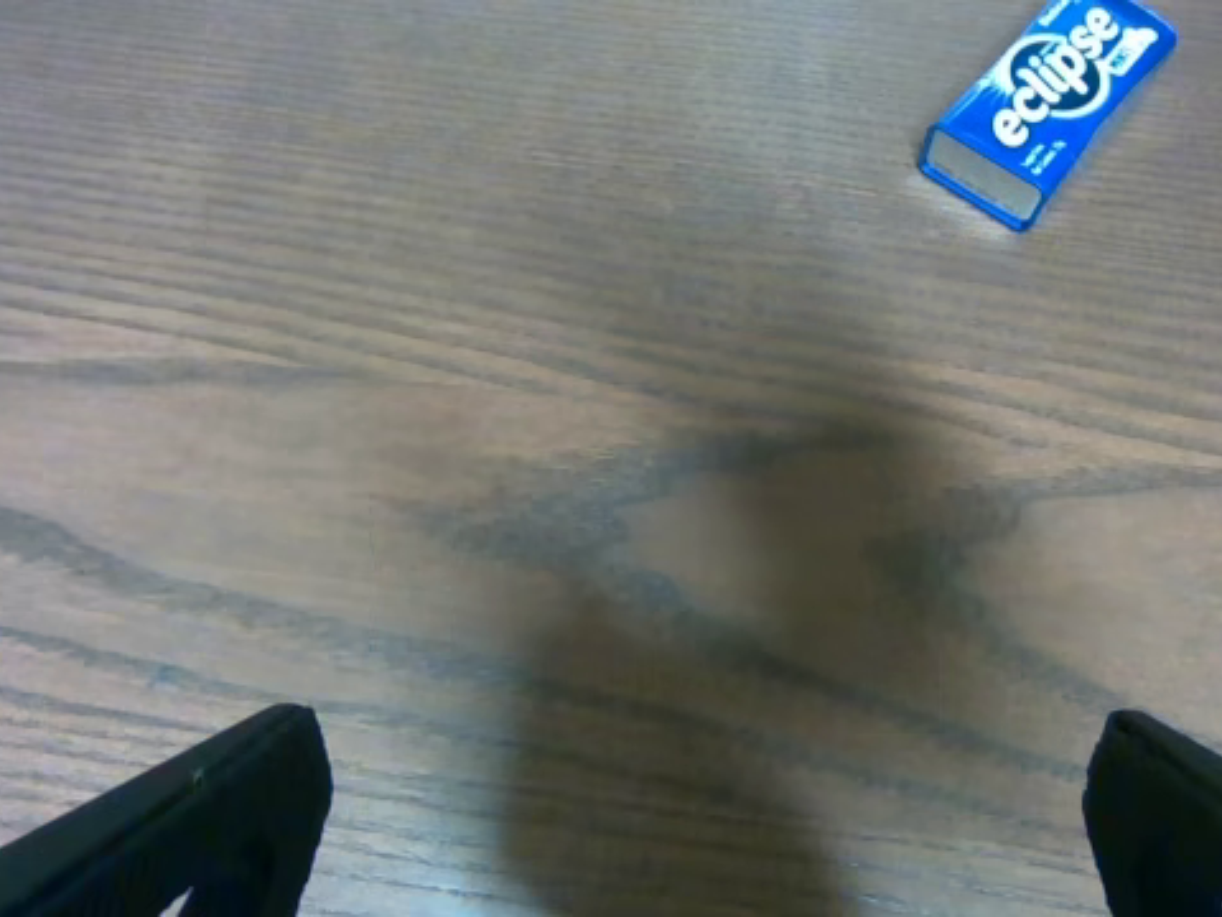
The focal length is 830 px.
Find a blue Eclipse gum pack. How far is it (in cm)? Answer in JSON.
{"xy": [1004, 149], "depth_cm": 22.6}
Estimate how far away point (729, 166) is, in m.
0.250
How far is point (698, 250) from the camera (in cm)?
23.9
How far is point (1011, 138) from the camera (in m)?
0.227
